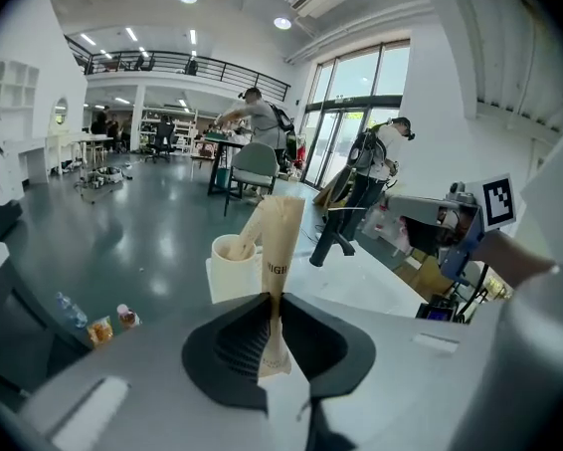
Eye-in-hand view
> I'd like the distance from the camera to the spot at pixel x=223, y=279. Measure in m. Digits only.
0.256
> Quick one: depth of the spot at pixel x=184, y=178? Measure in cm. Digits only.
226.9
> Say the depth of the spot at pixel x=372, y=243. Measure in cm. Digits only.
204.8
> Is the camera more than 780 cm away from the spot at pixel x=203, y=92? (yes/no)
no
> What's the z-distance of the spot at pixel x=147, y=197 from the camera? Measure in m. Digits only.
1.379
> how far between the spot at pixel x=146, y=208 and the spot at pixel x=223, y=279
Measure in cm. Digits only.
160.1
